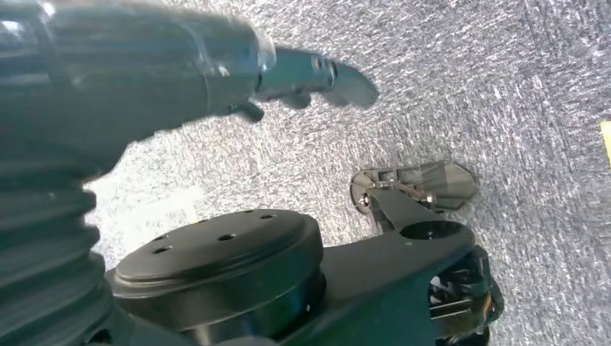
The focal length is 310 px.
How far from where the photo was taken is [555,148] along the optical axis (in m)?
0.451

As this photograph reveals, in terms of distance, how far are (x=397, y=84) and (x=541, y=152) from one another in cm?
23.9

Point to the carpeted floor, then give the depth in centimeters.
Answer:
(504,86), 46.2 centimeters

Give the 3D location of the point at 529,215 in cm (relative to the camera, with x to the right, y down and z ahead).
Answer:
(35.1, 7.0, 48.4)

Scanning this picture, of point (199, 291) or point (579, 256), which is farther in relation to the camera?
point (579, 256)

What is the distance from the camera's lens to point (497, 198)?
49.9 centimetres

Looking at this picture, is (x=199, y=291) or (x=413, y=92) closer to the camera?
(x=199, y=291)

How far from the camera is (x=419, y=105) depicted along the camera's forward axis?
520mm

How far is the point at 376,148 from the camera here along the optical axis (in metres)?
0.571

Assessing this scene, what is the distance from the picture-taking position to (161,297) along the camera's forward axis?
0.368ft

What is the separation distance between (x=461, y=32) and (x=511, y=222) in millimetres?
309

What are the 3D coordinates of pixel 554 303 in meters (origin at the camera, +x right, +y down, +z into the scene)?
(0.402, 0.215, 0.497)

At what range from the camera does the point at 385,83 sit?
0.536 m

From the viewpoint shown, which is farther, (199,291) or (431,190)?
(431,190)

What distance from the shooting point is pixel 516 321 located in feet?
1.735

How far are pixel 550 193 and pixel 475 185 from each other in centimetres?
10.0

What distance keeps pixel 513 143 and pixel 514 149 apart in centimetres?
1.0

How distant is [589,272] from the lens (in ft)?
1.538
